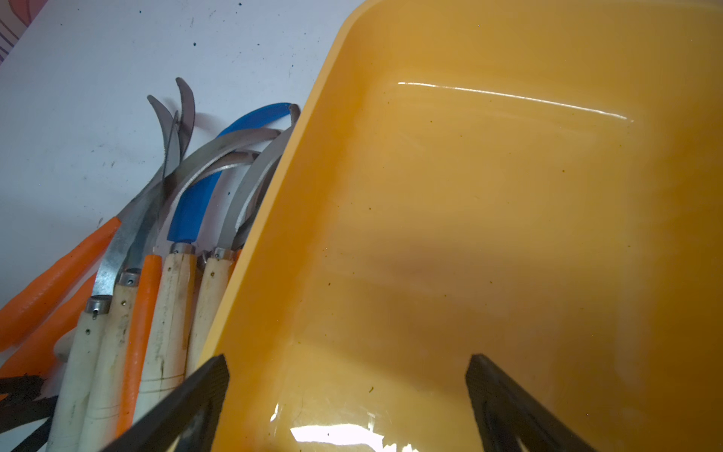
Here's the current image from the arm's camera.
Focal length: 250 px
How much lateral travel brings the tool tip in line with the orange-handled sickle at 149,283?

Just about 5.9 inches to the left.

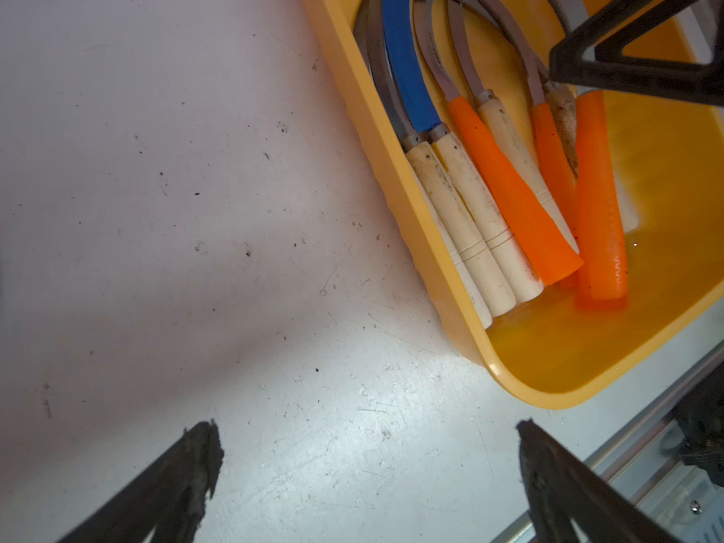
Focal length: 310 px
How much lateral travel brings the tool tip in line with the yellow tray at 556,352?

Just about 5.0 inches to the right.

